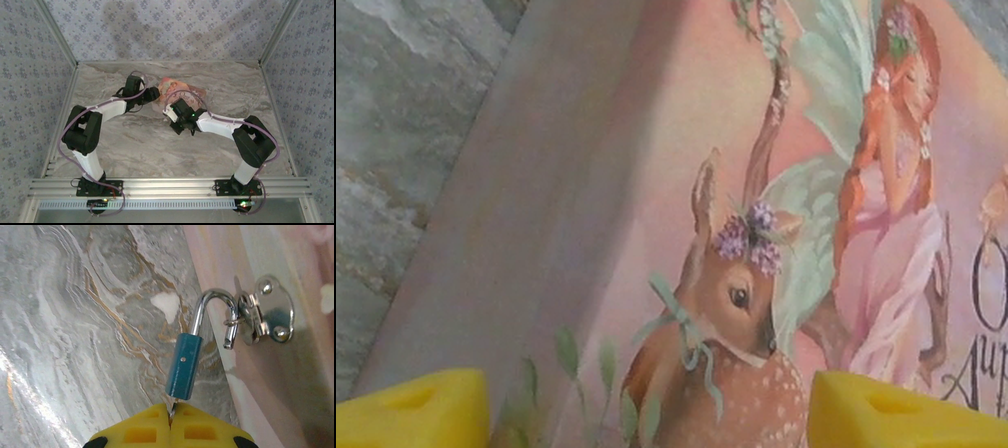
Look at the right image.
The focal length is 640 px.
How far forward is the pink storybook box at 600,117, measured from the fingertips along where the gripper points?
Close to 0.04 metres.
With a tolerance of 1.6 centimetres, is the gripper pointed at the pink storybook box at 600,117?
no
